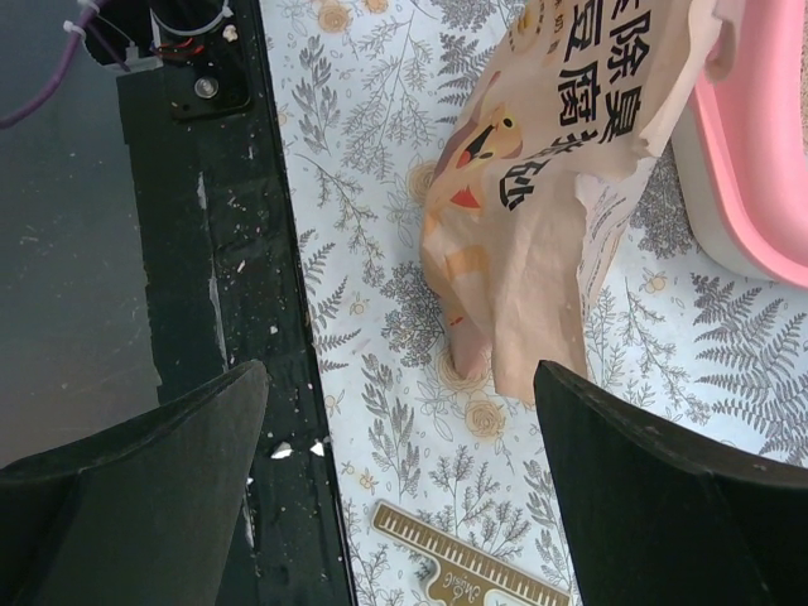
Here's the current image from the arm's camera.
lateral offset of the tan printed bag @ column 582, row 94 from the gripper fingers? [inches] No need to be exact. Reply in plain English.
I'd say 3in to the right.

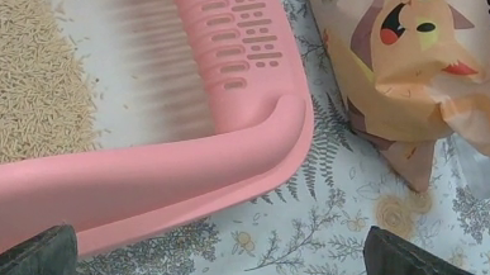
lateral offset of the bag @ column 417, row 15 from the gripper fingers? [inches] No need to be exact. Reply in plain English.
I'd say 6in to the right.

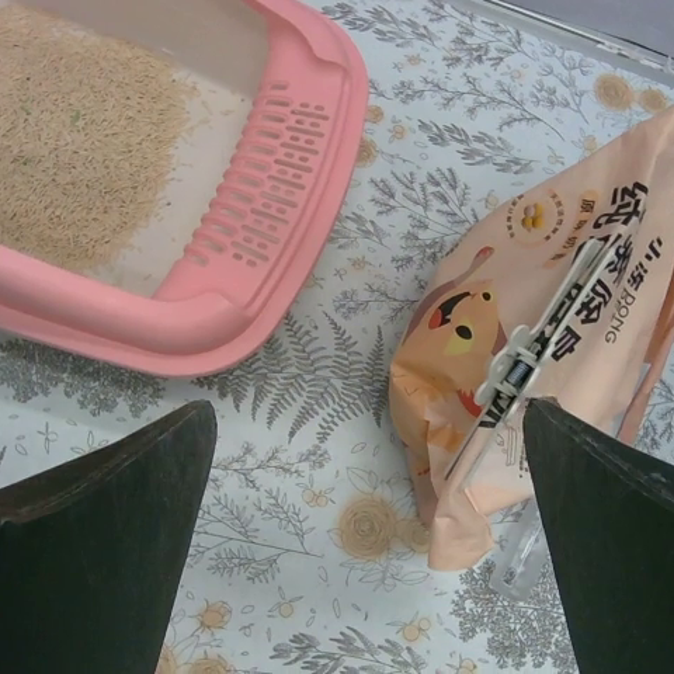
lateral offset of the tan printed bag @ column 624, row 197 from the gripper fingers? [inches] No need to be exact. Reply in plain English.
I'd say 5in to the right.

